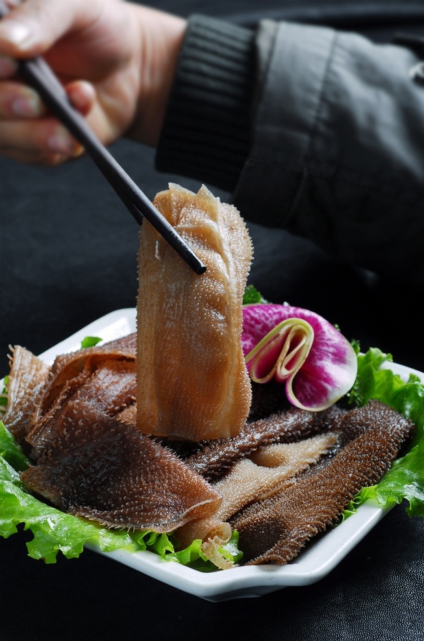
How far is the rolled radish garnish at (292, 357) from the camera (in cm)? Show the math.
Endpoints: (245, 358), (356, 358)
Physical size ≈ 5.5 cm
Apparent size = 356 - 245 = 111 px
Focal length ≈ 1470 px
Depth = focal length * physical size / apparent size = 1470 * 5.5 / 111 = 72.8 cm
